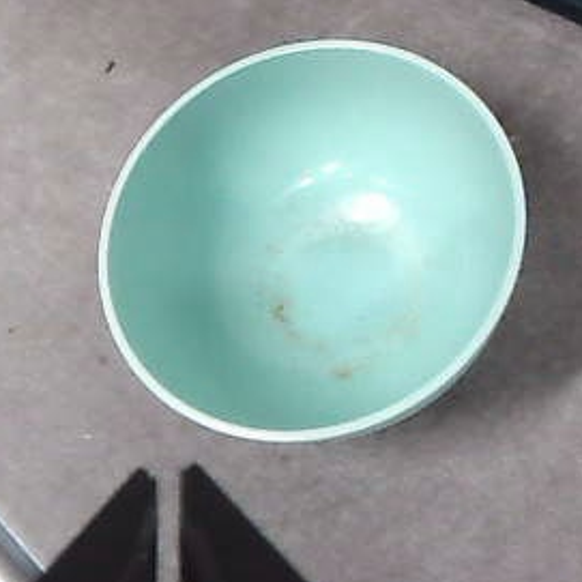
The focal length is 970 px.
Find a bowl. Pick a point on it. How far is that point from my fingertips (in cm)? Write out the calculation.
Where the fingertips would meet: at (170, 499), depth ≈ 12.3 cm
Bowl: at (310, 243), depth ≈ 32.3 cm
Ahead = object depth - fingertip depth = 32.3 - 12.3 = 20.0 cm
Right of the fingertips ≈ 4.8 cm
Down from the fingertips ≈ -3.8 cm
Distance = √(ahead² + right² + down²) = √(20.0² + 4.8² + (-3.8)²) = 20.9 cm
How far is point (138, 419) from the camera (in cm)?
32.8
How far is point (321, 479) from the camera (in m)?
0.298
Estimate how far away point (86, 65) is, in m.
0.392
